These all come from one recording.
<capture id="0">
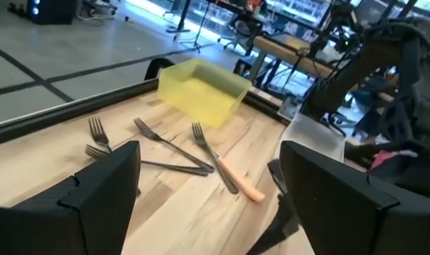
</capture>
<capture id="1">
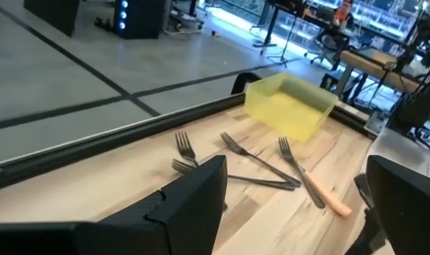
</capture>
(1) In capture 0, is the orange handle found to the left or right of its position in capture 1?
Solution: left
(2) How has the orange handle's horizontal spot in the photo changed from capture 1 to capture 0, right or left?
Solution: left
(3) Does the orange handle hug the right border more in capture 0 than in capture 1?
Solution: no
